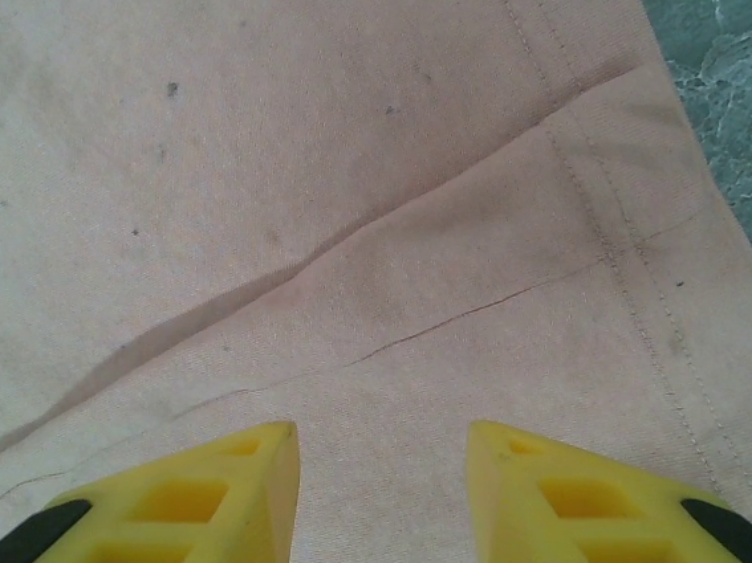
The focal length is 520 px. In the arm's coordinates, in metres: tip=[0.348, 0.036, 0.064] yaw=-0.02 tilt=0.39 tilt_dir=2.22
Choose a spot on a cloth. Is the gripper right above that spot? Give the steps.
Cloth: at (373, 191)
Going straight down, the gripper lands at: (426, 354)
Error right in the picture ≈ -0.015 m
Error up in the picture ≈ 0.043 m
Picture right, in the arm's axes = (cos(yaw), sin(yaw)) = (cos(-0.02), sin(-0.02)) = (1.000, -0.020)
Picture up, in the arm's axes = (-sin(yaw), cos(yaw)) = (0.020, 1.000)
Move = error right * picture right + error up * picture up = -0.015 * (1.000, -0.020) + 0.043 * (0.020, 1.000) = (-0.014, 0.043) m
New position = tip + move = (0.348, 0.036) + (-0.014, 0.043) = (0.334, 0.079) m
Distance to move = sqrt((-0.014)^2 + 0.043^2) = 0.045 m
Lined up (within 0.02 m)? 0.045 >= 0.02, so no
